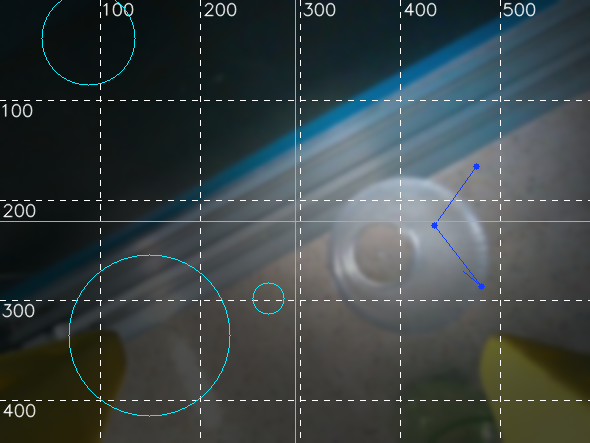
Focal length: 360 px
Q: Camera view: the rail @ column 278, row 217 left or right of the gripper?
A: left
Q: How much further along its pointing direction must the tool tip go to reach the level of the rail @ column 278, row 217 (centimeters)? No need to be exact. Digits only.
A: 17
